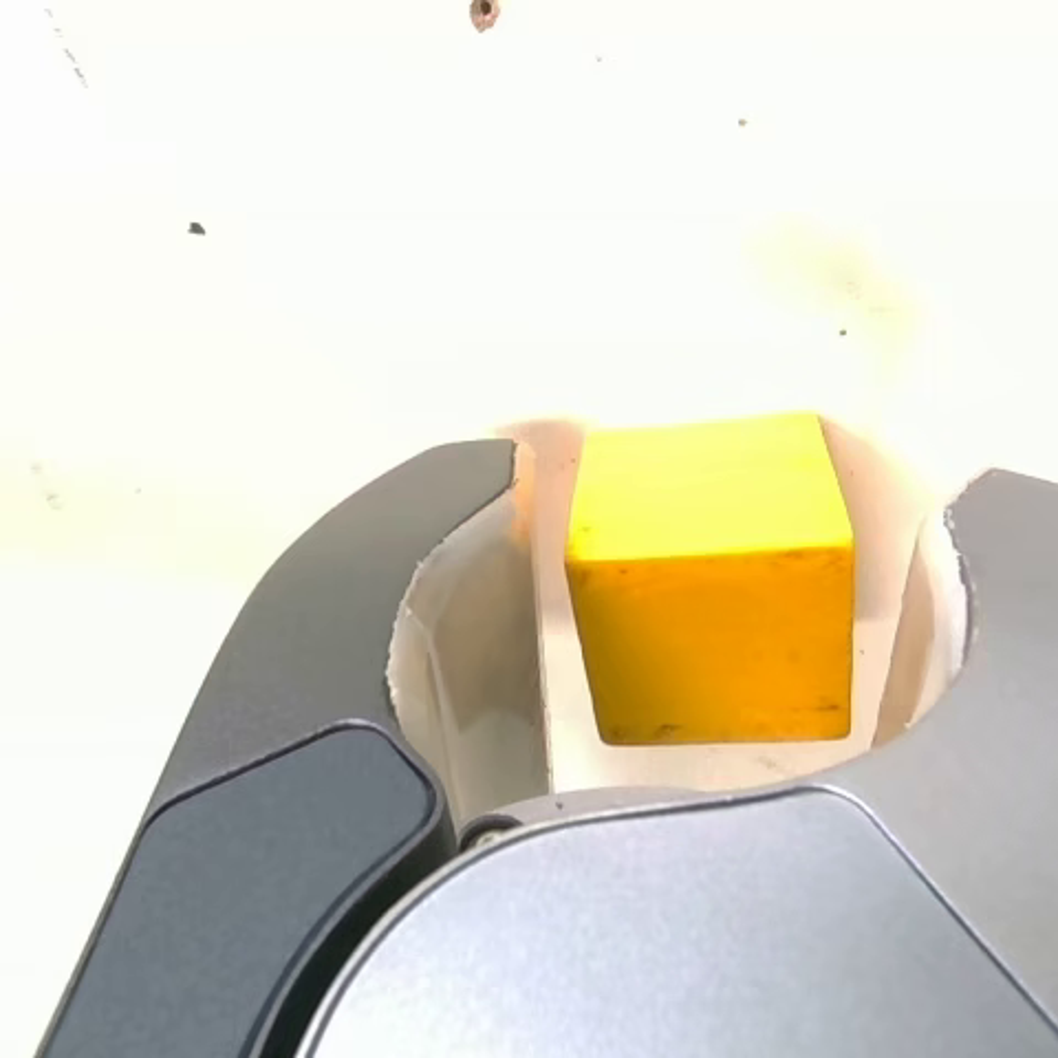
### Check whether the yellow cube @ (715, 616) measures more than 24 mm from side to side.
Yes

